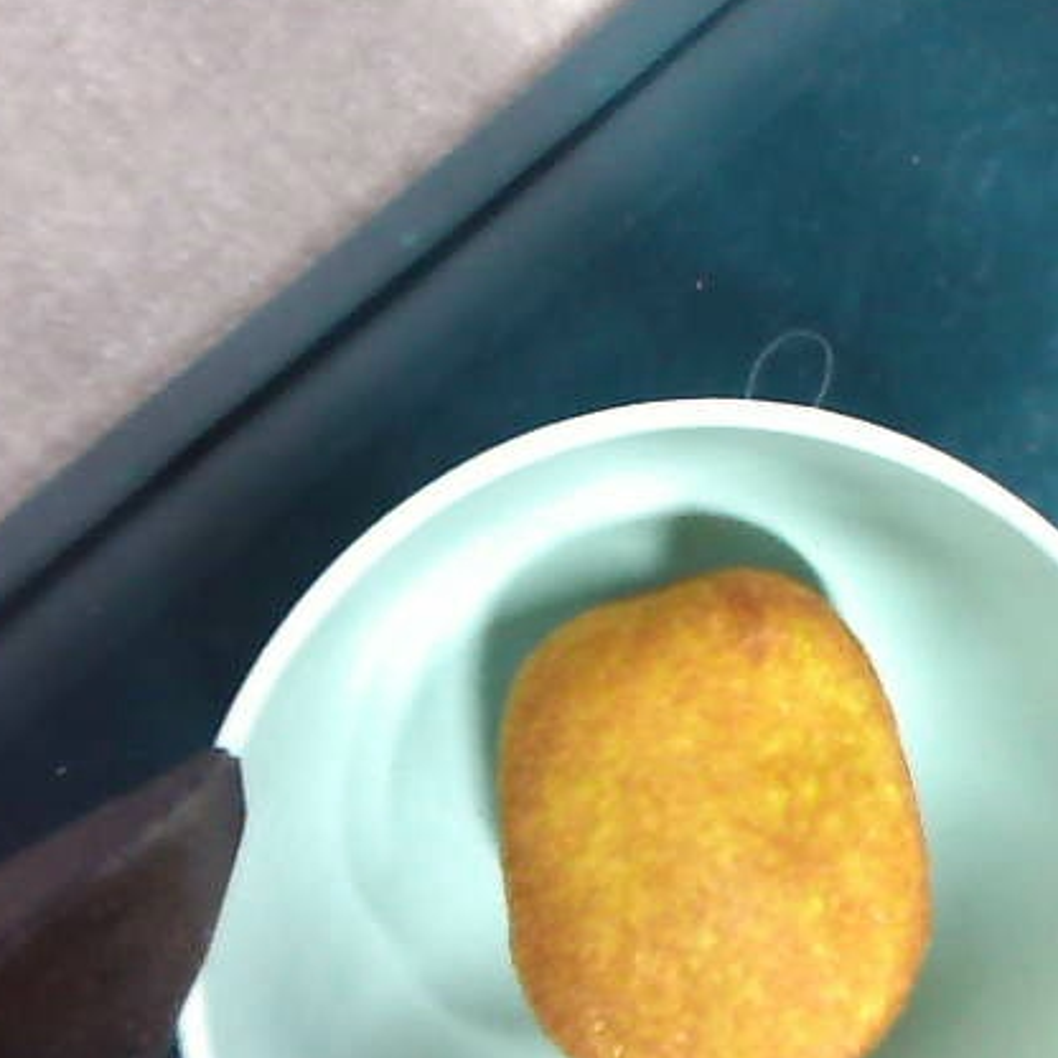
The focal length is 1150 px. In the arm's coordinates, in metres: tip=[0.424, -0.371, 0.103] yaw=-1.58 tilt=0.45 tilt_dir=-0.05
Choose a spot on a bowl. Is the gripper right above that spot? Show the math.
Bowl: at (352, 726)
Where the gripper would land: (680, 746)
Offset right in the image ≈ -0.047 m
Offset up in the image ≈ 0.001 m
Image right, in the arm's axes = (cos(yaw), sin(yaw)) = (cos(-1.58), sin(-1.58)) = (-0.009, -1.000)
Image up, in the arm's axes = (-sin(yaw), cos(yaw)) = (1.000, -0.009)
Move = offset right × image right + offset up × image up = -0.047 × (-0.009, -1.000) + 0.001 × (1.000, -0.009) = (0.001, 0.047) m
New position = tip + move = (0.424, -0.371) + (0.001, 0.047) = (0.425, -0.324) m
Distance to move = √(0.001² + 0.047²) = 0.047 m
Lined up (within 0.02 m)? 0.047 ≥ 0.02, so no
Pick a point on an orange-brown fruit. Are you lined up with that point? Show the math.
Orange-brown fruit: at (715, 827)
Where the gripper would land: (680, 746)
Offset right in the image ≈ 0.005 m
Offset up in the image ≈ -0.010 m
Image right, in the arm's axes = (cos(yaw), sin(yaw)) = (cos(-1.58), sin(-1.58)) = (-0.009, -1.000)
Image up, in the arm's axes = (-sin(yaw), cos(yaw)) = (1.000, -0.009)
Move = offset right × image right + offset up × image up = 0.005 × (-0.009, -1.000) + (-0.010) × (1.000, -0.009) = (-0.010, -0.005) m
New position = tip + move = (0.424, -0.371) + (-0.010, -0.005) = (0.414, -0.376) m
Distance to move = √((-0.010)² + (-0.005)²) = 0.011 m
Lined up (within 0.02 m)? 0.011 < 0.02, so yes
